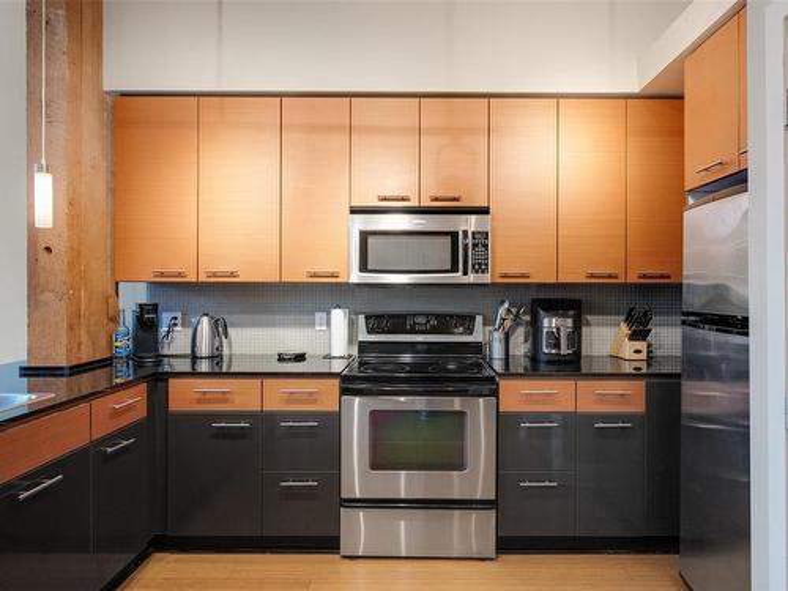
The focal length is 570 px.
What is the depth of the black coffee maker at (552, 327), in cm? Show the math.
Edges: (556, 298), (556, 364)
Real size: about 36.4 cm
Apparent size = 364 - 298 = 66 px
Distance from the camera = focal length * real size / apparent size = 570 * 36.4 / 66 = 314.4 cm
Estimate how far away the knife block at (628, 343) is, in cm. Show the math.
Edges: (611, 343), (649, 343)
Real size: about 20.4 cm
Apparent size = 649 - 611 = 38 px
Distance from the camera = focal length * real size / apparent size = 570 * 20.4 / 38 = 306.0 cm
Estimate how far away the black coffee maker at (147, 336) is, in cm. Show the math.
Edges: (146, 302), (146, 362)
Real size: about 32.6 cm
Apparent size = 362 - 302 = 60 px
Distance from the camera = focal length * real size / apparent size = 570 * 32.6 / 60 = 309.7 cm
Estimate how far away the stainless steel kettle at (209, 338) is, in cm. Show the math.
Edges: (207, 312), (207, 359)
Real size: about 25.8 cm
Apparent size = 359 - 312 = 47 px
Distance from the camera = focal length * real size / apparent size = 570 * 25.8 / 47 = 312.9 cm
